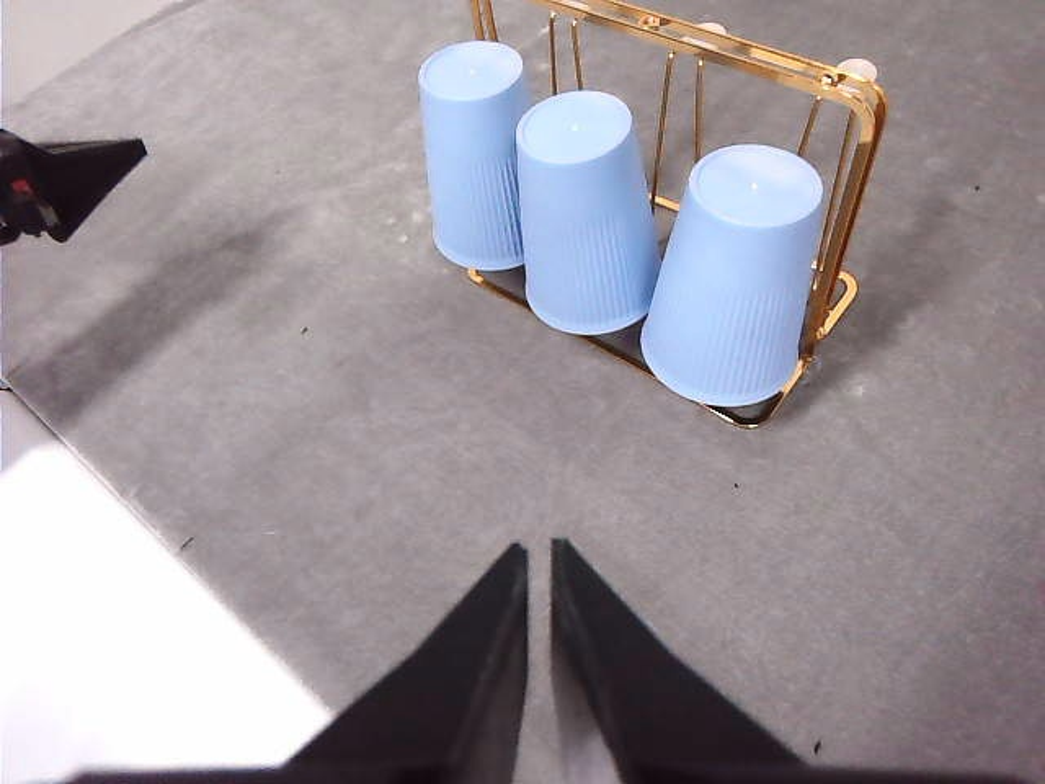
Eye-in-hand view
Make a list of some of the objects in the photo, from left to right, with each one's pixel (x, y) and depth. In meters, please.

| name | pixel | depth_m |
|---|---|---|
| light blue plastic cup | [474, 97] | 0.375 |
| light blue plastic cup | [590, 240] | 0.358 |
| light blue plastic cup | [722, 327] | 0.340 |
| gold wire rack | [856, 90] | 0.308 |

